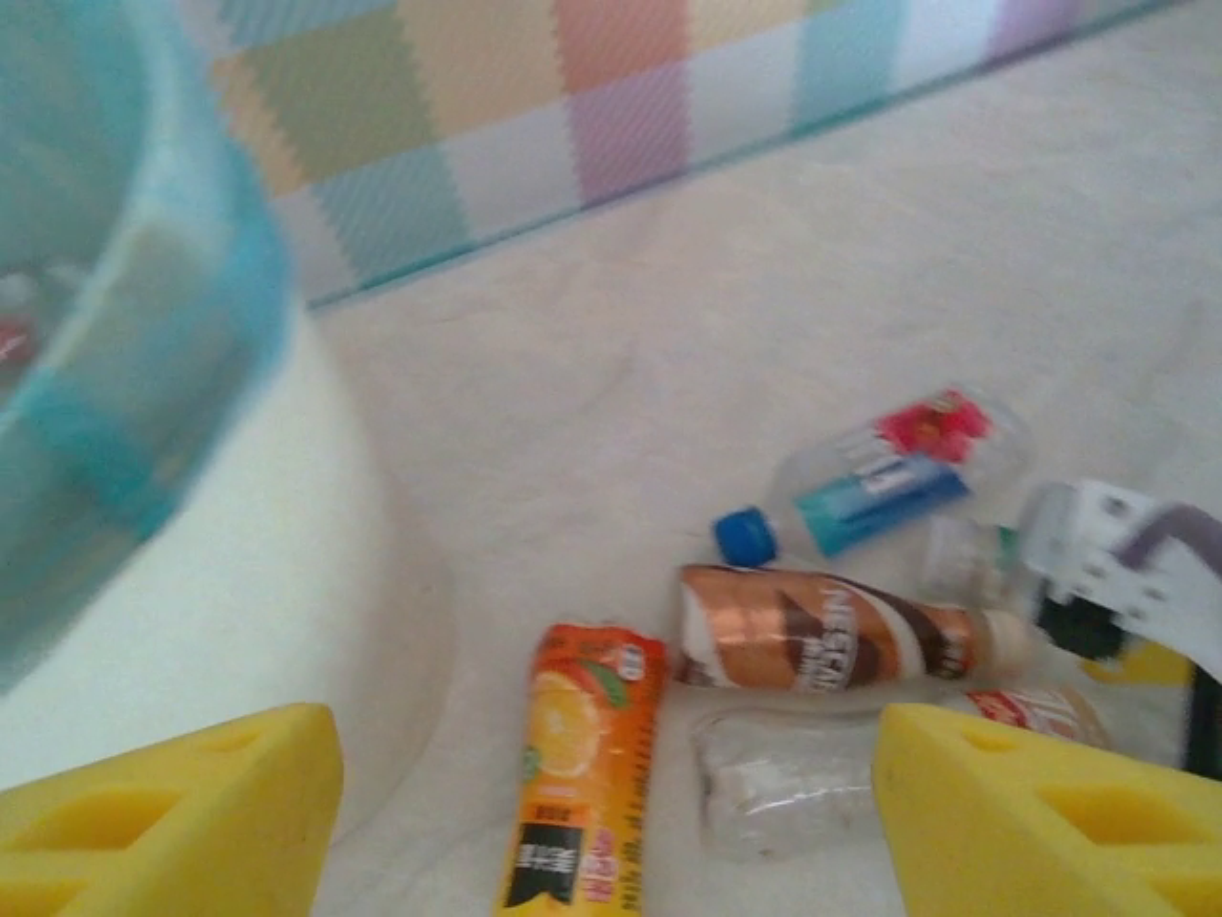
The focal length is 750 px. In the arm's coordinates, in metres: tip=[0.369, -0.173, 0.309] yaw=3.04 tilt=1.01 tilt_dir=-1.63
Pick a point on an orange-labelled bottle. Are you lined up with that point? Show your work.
Orange-labelled bottle: pixel (573, 765)
Spot straight below the gripper: (651, 874)
Error right in the image: about -0.029 m
Error up in the image: about 0.038 m
Image right, in the arm's axes = (cos(yaw), sin(yaw)) = (cos(3.04), sin(3.04)) = (-0.995, 0.101)
Image up, in the arm's axes = (-sin(yaw), cos(yaw)) = (-0.101, -0.995)
Move = error right * image right + error up * image up = -0.029 * (-0.995, 0.101) + 0.038 * (-0.101, -0.995) = (0.025, -0.041) m
New position = tip + move = (0.369, -0.173) + (0.025, -0.041) = (0.394, -0.214) m
Length of the move = sqrt(0.025^2 + (-0.041)^2) = 0.048 m
Lined up (within 0.02 m)? 0.048 >= 0.02, so no
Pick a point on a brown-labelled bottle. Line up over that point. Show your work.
Brown-labelled bottle: pixel (831, 631)
Spot straight below the gripper: (651, 874)
Error right in the image: about 0.083 m
Error up in the image: about 0.090 m
Image right, in the arm's axes = (cos(yaw), sin(yaw)) = (cos(3.04), sin(3.04)) = (-0.995, 0.101)
Image up, in the arm's axes = (-sin(yaw), cos(yaw)) = (-0.101, -0.995)
Move = error right * image right + error up * image up = 0.083 * (-0.995, 0.101) + 0.090 * (-0.101, -0.995) = (-0.092, -0.081) m
New position = tip + move = (0.369, -0.173) + (-0.092, -0.081) = (0.277, -0.254) m
Length of the move = sqrt((-0.092)^2 + (-0.081)^2) = 0.123 m
Lined up before the move (within 0.02 m)? 0.123 >= 0.02, so no
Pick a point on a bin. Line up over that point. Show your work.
Bin: pixel (191, 574)
Spot straight below the gripper: (651, 874)
Error right in the image: about -0.097 m
Error up in the image: about 0.049 m
Image right, in the arm's axes = (cos(yaw), sin(yaw)) = (cos(3.04), sin(3.04)) = (-0.995, 0.101)
Image up, in the arm's axes = (-sin(yaw), cos(yaw)) = (-0.101, -0.995)
Move = error right * image right + error up * image up = -0.097 * (-0.995, 0.101) + 0.049 * (-0.101, -0.995) = (0.092, -0.059) m
New position = tip + move = (0.369, -0.173) + (0.092, -0.059) = (0.461, -0.232) m
Length of the move = sqrt(0.092^2 + (-0.059)^2) = 0.109 m
Lined up before the move (within 0.02 m)? 0.109 >= 0.02, so no
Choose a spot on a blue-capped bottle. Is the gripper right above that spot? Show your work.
Blue-capped bottle: pixel (869, 478)
Spot straight below the gripper: (651, 874)
Error right in the image: about 0.115 m
Error up in the image: about 0.165 m
Image right, in the arm's axes = (cos(yaw), sin(yaw)) = (cos(3.04), sin(3.04)) = (-0.995, 0.101)
Image up, in the arm's axes = (-sin(yaw), cos(yaw)) = (-0.101, -0.995)
Move = error right * image right + error up * image up = 0.115 * (-0.995, 0.101) + 0.165 * (-0.101, -0.995) = (-0.131, -0.153) m
New position = tip + move = (0.369, -0.173) + (-0.131, -0.153) = (0.238, -0.326) m
Length of the move = sqrt((-0.131)^2 + (-0.153)^2) = 0.201 m
Lined up (within 0.02 m)? 0.201 >= 0.02, so no
